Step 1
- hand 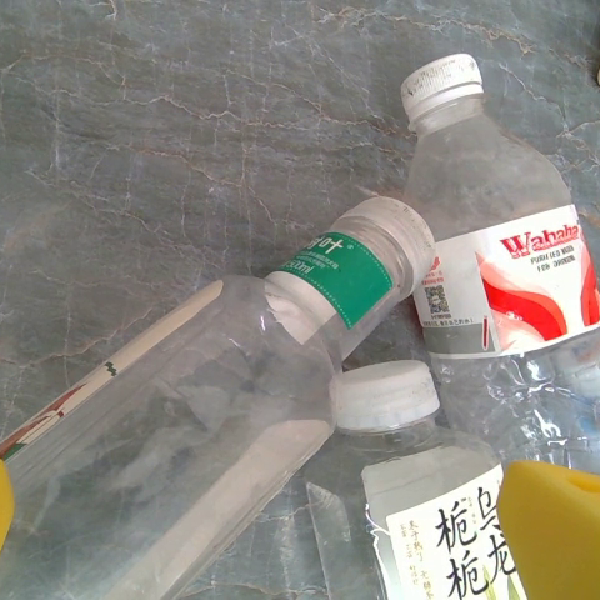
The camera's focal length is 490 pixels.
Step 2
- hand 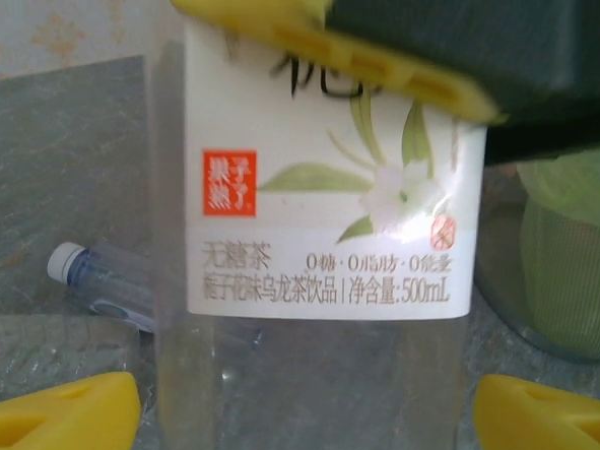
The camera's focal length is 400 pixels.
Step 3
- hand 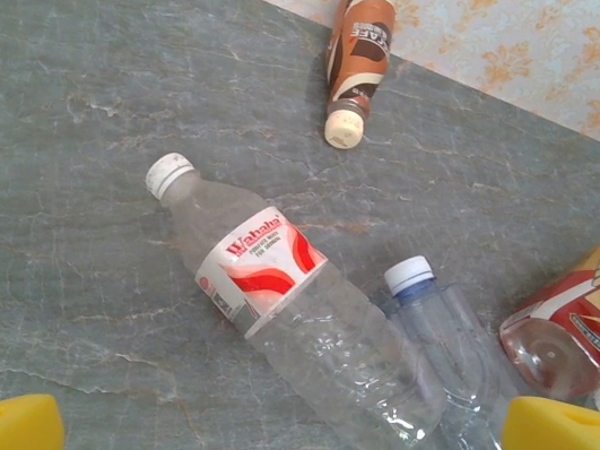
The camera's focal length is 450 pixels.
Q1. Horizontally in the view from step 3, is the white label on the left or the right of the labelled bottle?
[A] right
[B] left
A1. [B] left

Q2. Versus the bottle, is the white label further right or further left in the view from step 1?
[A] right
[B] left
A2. [A] right

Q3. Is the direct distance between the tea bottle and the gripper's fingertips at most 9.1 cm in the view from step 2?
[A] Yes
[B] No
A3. [A] Yes

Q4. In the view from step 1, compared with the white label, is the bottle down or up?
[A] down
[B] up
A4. [A] down

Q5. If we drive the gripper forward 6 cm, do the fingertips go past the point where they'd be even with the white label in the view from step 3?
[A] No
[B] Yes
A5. [A] No

